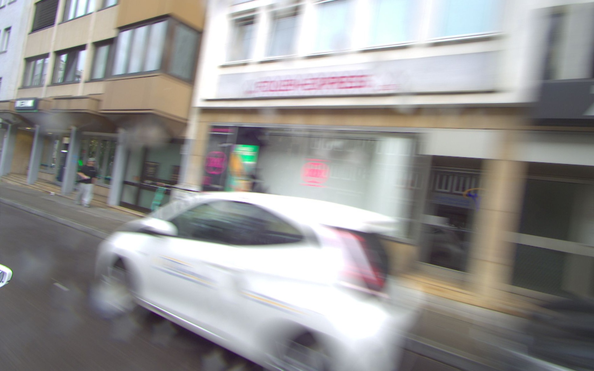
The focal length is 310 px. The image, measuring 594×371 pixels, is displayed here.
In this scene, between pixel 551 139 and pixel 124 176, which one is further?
pixel 124 176

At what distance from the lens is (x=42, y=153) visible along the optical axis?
14.6m

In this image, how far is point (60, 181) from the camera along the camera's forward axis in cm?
1432

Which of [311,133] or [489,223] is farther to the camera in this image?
[311,133]

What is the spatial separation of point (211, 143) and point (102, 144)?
8019 millimetres

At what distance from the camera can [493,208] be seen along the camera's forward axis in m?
4.95

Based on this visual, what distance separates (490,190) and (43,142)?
18.2 meters

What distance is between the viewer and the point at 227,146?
8.01m

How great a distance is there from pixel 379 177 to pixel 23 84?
20.0 m

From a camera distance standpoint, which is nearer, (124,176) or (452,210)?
(452,210)

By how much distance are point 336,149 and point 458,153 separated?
2493mm

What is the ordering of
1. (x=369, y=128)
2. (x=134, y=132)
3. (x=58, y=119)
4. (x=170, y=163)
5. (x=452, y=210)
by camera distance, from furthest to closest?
(x=58, y=119) → (x=134, y=132) → (x=170, y=163) → (x=452, y=210) → (x=369, y=128)

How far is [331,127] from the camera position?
21.5 feet

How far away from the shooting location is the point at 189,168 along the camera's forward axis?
28.6 feet

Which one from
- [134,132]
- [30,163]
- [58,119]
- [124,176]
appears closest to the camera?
[134,132]

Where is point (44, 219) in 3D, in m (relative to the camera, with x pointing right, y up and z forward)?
(-6.62, -0.64, 7.96)

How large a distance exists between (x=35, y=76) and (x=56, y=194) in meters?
7.55

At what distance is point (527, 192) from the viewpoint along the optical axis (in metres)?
5.57

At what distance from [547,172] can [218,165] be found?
23.2 ft

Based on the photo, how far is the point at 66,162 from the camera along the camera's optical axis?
14310 millimetres

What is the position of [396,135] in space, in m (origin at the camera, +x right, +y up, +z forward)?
(1.90, 1.08, 5.91)

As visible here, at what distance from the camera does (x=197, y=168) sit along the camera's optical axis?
8.50 meters

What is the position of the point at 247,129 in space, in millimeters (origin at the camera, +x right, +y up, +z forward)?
(-1313, 1592, 7827)
